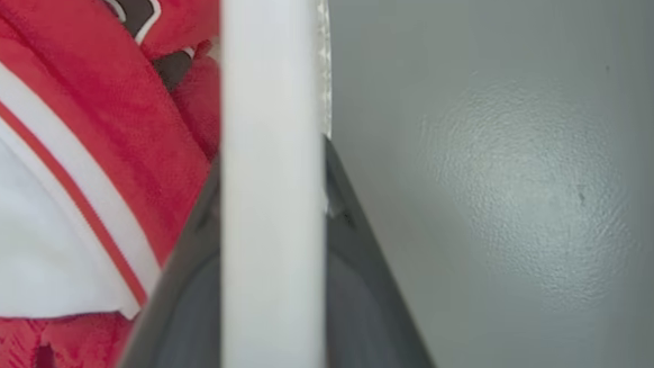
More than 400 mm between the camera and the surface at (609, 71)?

no

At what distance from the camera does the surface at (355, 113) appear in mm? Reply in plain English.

Along the camera's viewing axis, the surface at (355, 113) is 295 mm out.

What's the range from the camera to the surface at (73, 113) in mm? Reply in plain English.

From the lens, the surface at (73, 113) is about 140 mm away.

